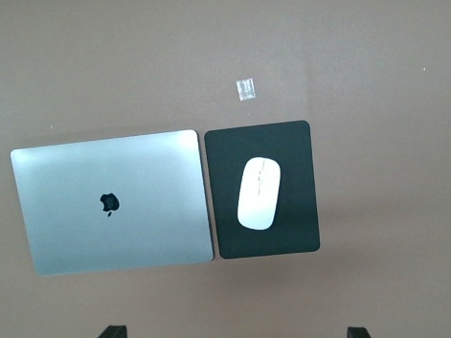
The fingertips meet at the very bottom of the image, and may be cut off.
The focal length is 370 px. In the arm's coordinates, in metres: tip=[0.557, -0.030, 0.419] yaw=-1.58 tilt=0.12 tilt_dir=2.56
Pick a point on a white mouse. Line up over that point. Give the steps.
White mouse: pixel (259, 187)
Going straight down, the gripper lands at: (272, 184)
Error right in the image ≈ -0.020 m
Error up in the image ≈ -0.003 m
Image right, in the arm's axes = (cos(yaw), sin(yaw)) = (cos(-1.58), sin(-1.58)) = (-0.009, -1.000)
Image up, in the arm's axes = (-sin(yaw), cos(yaw)) = (1.000, -0.009)
Move = error right × image right + error up × image up = -0.020 × (-0.009, -1.000) + (-0.003) × (1.000, -0.009) = (-0.003, 0.020) m
Target = tip + move = (0.557, -0.030) + (-0.003, 0.020) = (0.554, -0.010) m
Length of the move = √((-0.003)² + 0.020²) = 0.02022 m
Lined up already (within 0.02 m)? 0.02022 ≥ 0.02, so no
